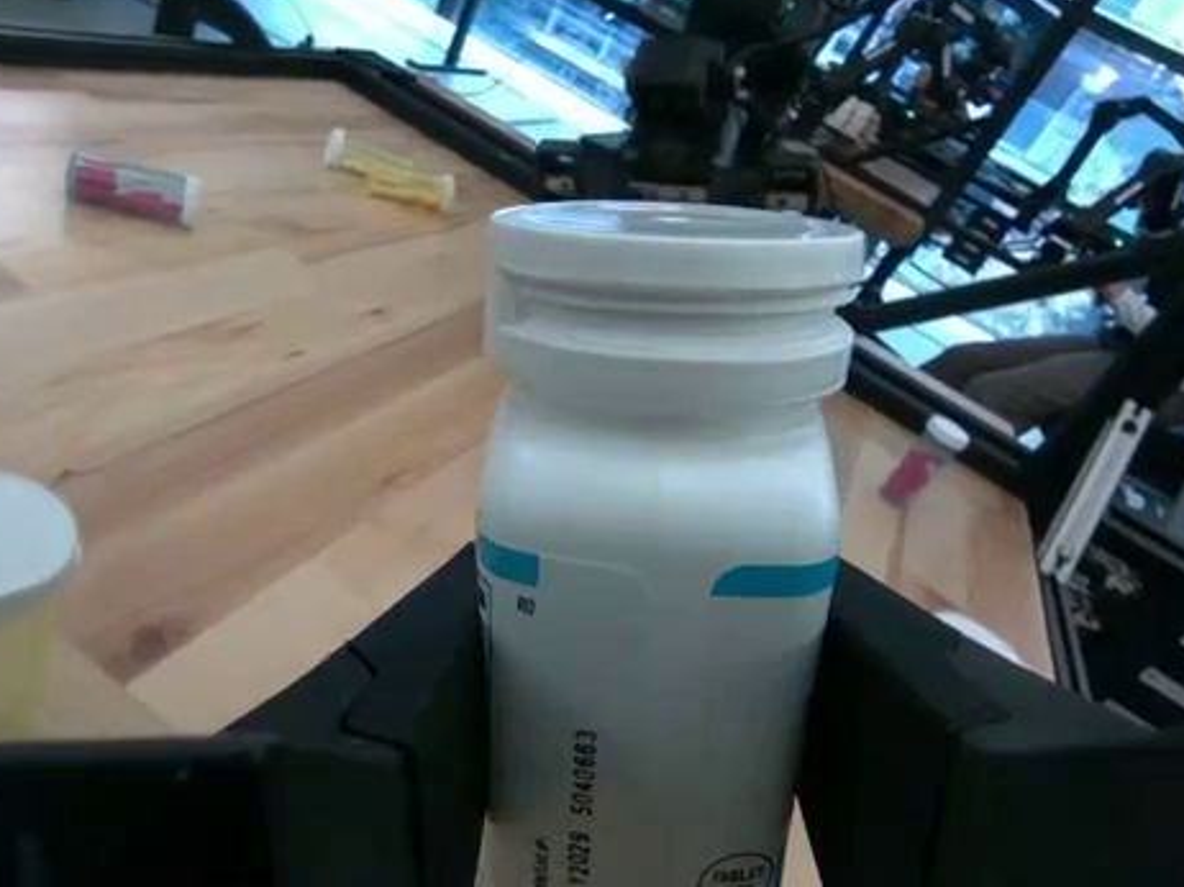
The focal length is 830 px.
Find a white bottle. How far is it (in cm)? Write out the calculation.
Location: (670, 334)
Endpoints: (481, 540), (837, 556)
Size in pixels = √((837 - 481)² + (556 - 540)²) = 356 px
True size ≈ 3.3 cm
Depth = focal length · true size / size in pixels = 830 · 3.3 / 356 = 7.7 cm
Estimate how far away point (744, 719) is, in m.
0.076
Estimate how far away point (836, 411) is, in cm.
64.9
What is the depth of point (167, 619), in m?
0.257
